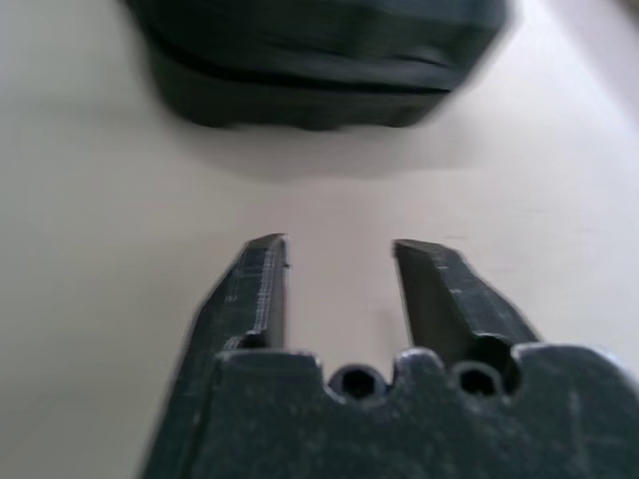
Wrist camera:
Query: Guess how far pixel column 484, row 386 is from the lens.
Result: 6.1 cm.
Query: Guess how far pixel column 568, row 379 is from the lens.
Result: 5.6 cm.
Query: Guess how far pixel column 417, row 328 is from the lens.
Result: 8.7 cm.
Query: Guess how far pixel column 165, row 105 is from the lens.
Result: 14.1 cm.
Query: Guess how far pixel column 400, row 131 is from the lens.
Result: 17.8 cm.
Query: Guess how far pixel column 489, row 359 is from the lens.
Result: 6.6 cm.
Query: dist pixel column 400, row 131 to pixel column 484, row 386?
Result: 13.8 cm.
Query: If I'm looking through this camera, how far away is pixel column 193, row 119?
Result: 14.0 cm.
